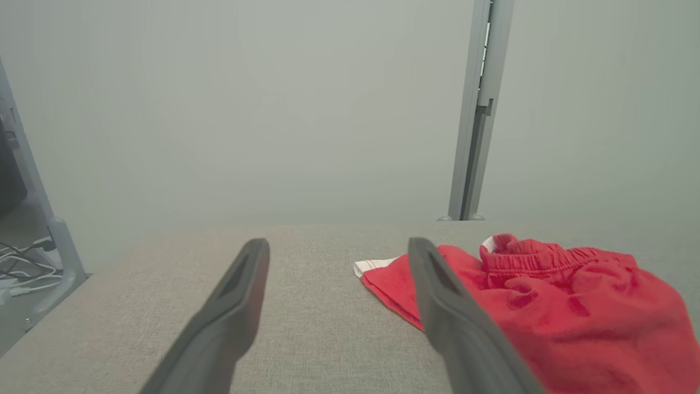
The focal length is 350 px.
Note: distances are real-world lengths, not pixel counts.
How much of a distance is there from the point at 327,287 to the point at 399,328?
0.085 metres

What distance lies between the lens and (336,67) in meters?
0.695

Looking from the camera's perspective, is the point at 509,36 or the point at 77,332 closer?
the point at 77,332

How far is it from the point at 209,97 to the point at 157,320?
1.746ft

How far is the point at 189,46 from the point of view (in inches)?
26.73

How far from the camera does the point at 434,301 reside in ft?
0.262

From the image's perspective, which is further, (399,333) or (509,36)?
(509,36)

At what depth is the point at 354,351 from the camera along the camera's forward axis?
0.834 ft

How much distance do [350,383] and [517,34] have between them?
70.0cm

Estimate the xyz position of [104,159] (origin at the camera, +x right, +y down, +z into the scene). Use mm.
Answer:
(-540, -82, 758)

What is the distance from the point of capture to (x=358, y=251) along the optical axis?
1.325 ft

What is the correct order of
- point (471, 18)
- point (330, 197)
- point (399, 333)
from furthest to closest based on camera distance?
1. point (330, 197)
2. point (471, 18)
3. point (399, 333)

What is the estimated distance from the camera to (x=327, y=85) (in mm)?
706

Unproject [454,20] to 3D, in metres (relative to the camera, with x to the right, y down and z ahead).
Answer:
(0.194, -0.325, 0.668)

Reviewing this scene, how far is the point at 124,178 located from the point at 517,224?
2.612 feet

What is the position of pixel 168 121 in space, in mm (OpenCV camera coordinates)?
(-377, -156, 729)

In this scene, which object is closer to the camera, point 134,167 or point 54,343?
point 54,343

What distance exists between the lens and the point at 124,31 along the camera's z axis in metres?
0.668

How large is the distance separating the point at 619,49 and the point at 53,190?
124.1cm

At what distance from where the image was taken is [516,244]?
11.15 inches

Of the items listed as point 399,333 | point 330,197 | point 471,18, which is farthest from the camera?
point 330,197

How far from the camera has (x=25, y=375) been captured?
0.247 meters

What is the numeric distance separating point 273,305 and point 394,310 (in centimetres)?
10.9
